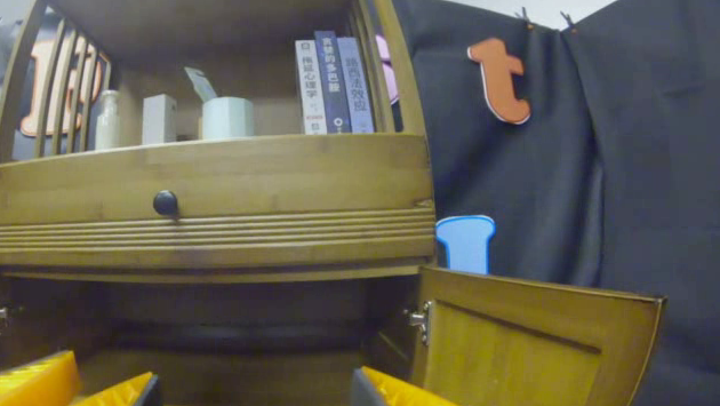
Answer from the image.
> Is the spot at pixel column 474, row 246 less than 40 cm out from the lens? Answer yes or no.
no
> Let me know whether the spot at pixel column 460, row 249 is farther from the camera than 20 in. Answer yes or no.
yes
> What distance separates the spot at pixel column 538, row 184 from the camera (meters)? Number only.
1.003
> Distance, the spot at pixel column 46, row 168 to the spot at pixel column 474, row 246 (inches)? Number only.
37.0
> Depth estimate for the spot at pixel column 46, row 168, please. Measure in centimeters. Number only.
23.5
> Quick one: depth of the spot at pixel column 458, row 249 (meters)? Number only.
0.955
